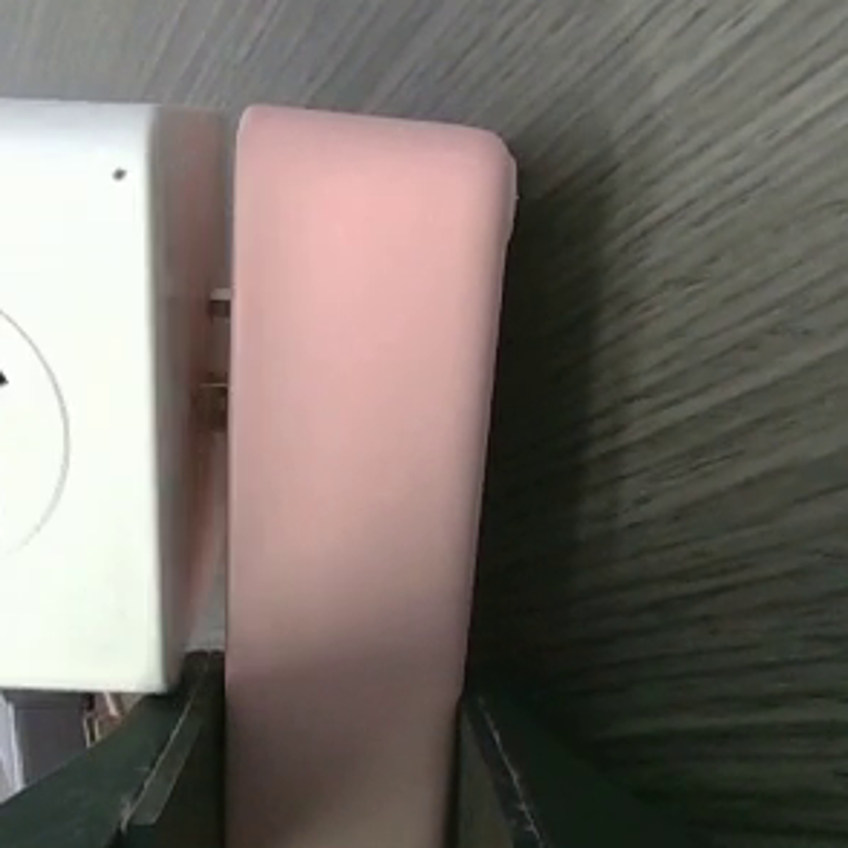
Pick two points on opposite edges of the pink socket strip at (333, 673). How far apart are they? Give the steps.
Physical size ≈ 2.7 cm
Opposite edges: (226, 671), (462, 676)
Size in the image = √((462 - 226)² + (676 - 671)²) = 236 px
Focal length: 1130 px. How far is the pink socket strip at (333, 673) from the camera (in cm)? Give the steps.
Depth = focal length · physical size / size in the image = 1130 · 2.7 / 236 = 12.9 cm
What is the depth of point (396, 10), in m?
0.155
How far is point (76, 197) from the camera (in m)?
0.099
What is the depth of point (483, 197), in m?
0.110
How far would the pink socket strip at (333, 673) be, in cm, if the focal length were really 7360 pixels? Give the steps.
Depth = focal length · physical size / size in the image = 7360 · 2.7 / 236 = 84.2 cm
